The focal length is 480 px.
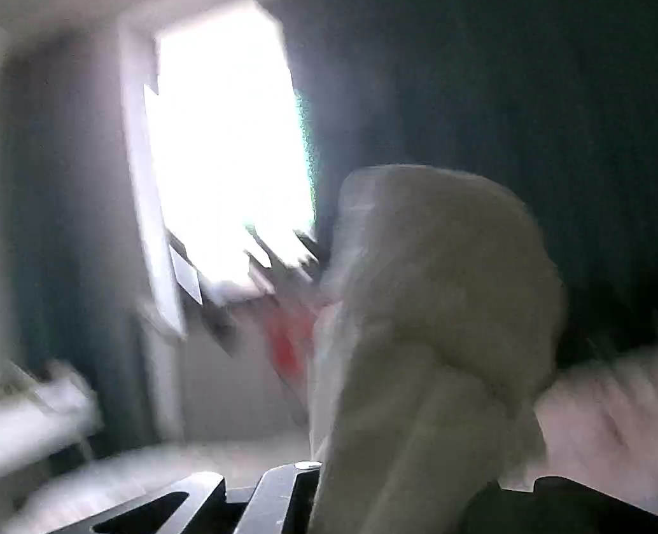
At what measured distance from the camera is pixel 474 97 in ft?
4.762

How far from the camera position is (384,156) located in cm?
151.2

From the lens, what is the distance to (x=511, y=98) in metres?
1.423

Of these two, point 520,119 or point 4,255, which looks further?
point 4,255

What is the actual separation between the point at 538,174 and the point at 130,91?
1.654 m

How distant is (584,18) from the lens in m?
1.388

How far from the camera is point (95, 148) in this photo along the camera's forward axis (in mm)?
1878

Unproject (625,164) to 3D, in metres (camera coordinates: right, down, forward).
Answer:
(0.970, -0.373, 1.337)

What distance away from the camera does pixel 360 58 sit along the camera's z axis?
1549 millimetres

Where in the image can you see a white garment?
[439,336]

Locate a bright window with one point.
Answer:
[223,145]

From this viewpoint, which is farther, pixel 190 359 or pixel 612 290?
pixel 190 359

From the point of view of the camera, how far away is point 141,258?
1.815 metres

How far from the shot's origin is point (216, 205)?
6.018ft

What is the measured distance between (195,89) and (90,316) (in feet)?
3.406

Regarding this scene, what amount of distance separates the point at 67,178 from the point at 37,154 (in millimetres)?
284

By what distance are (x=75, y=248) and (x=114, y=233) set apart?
21.8 cm

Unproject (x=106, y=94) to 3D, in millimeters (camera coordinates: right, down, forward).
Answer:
(-1004, -798, 1879)

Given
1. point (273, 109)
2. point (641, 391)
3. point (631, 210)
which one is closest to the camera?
point (641, 391)
